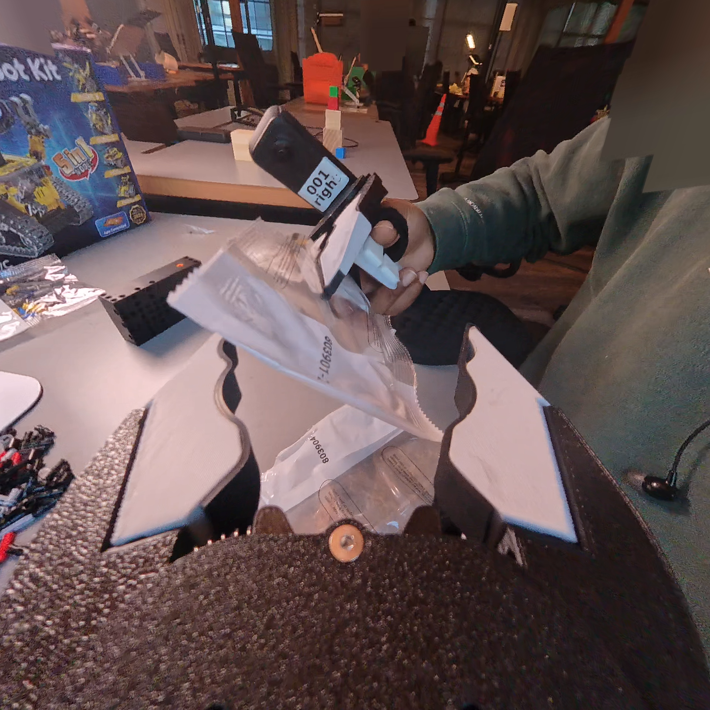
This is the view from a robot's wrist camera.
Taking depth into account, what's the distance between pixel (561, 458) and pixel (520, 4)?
692.9 centimeters
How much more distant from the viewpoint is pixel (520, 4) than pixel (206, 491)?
418.8 centimeters
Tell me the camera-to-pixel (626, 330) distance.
20.4 centimeters
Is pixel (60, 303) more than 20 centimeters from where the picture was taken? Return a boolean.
true
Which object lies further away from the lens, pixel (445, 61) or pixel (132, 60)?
pixel (445, 61)
